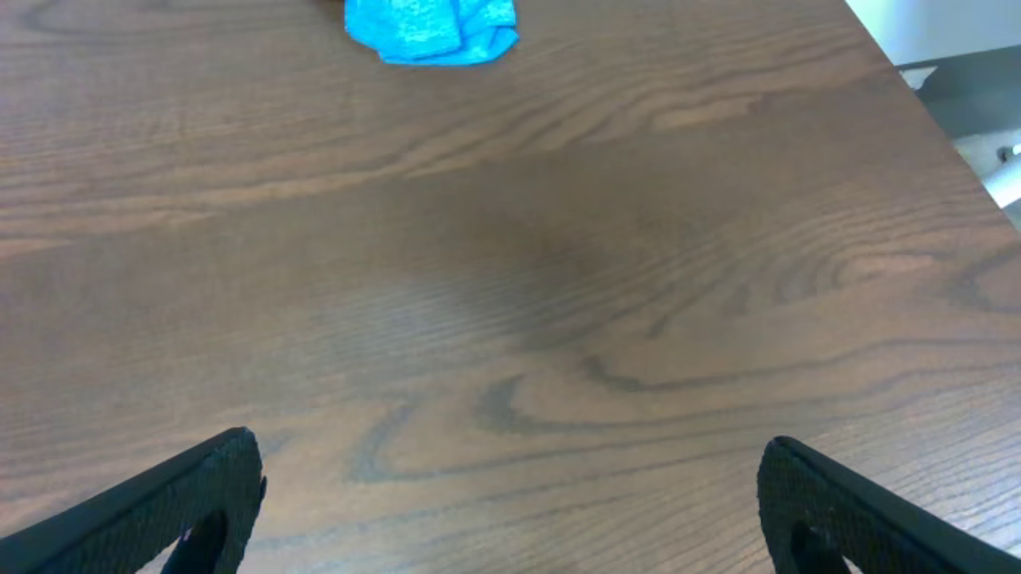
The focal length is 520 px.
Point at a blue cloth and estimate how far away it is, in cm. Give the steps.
Location: (423, 32)
Edges: (348, 33), (516, 33)
Size in the image = 516 - 348 = 168 px
True size ≈ 15.3 cm
Depth = focal length × true size / size in the image = 520 × 15.3 / 168 = 47.4 cm
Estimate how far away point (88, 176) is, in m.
0.404
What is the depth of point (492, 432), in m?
0.348
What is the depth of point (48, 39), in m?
0.455
